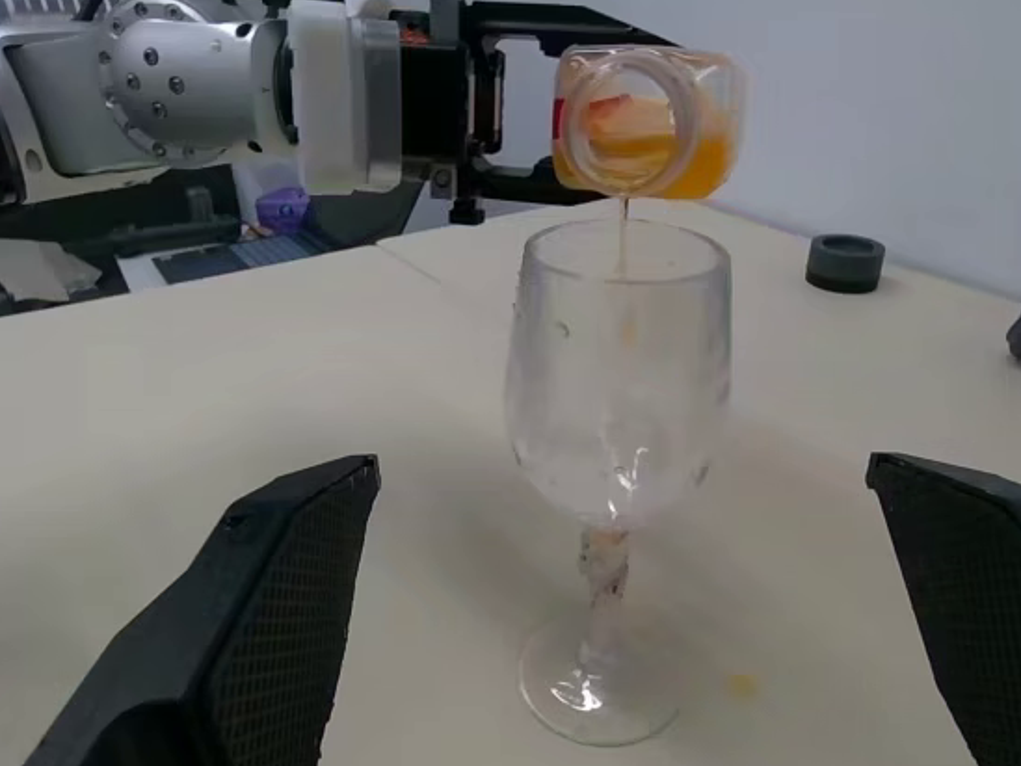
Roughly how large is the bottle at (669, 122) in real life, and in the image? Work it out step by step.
True span ≈ 5.9 cm
Edges: (553, 122), (741, 122)
Span in pixels = 741 - 553 = 188 px
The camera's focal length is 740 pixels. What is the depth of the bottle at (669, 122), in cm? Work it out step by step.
Depth = focal length · true span / span in pixels = 740 · 5.9 / 188 = 23.2 cm
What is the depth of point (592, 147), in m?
0.218
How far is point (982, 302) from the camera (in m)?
0.627
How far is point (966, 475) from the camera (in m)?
0.086
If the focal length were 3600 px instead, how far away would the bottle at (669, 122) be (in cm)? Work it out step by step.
Depth = focal length · true span / span in pixels = 3600 · 5.9 / 188 = 113.0 cm
